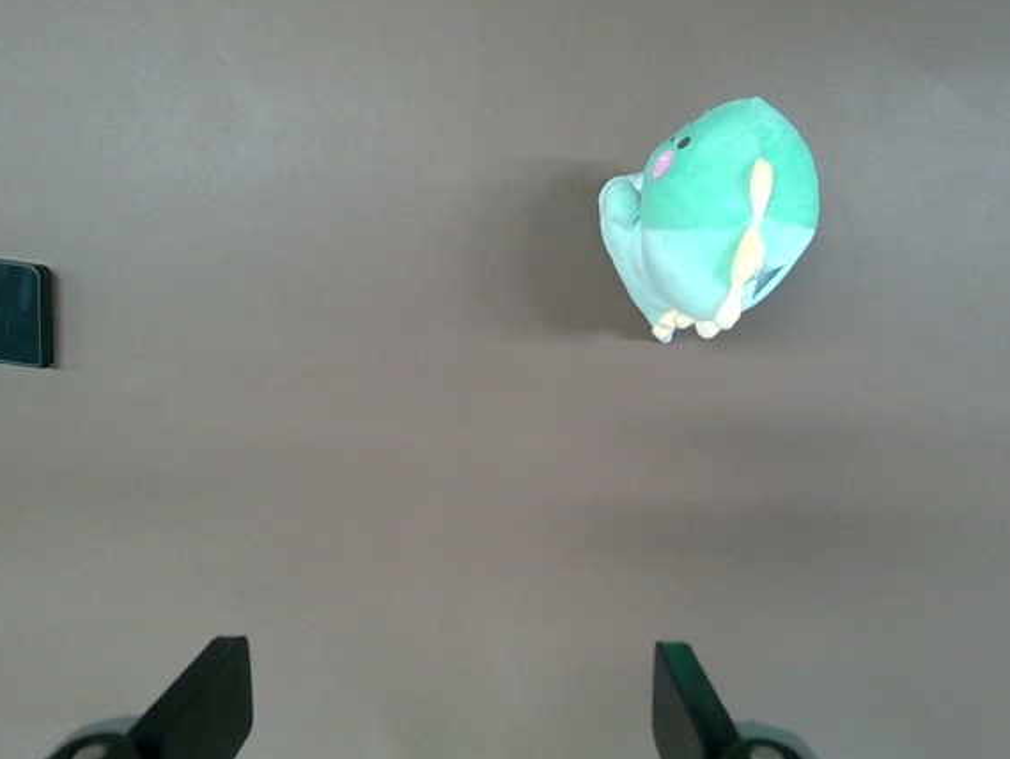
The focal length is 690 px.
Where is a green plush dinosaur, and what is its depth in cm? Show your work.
Position in the image: (713, 217)
Edge pixels: (661, 143), (768, 293)
Size in pixels = sqrt((768 - 661)^2 + (293 - 143)^2) = 184 px
Real size ≈ 11.0 cm
Distance from the camera = focal length * real size / size in pixels = 690 * 11.0 / 184 = 41.2 cm
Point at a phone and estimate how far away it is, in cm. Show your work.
Position in the image: (2, 311)
Edge pixels: (1, 259), (1, 362)
Size in pixels = 362 - 259 = 103 px
Real size ≈ 8.4 cm
Distance from the camera = focal length * real size / size in pixels = 690 * 8.4 / 103 = 56.3 cm
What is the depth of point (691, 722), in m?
0.12
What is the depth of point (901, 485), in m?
0.60
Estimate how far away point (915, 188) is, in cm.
54.6
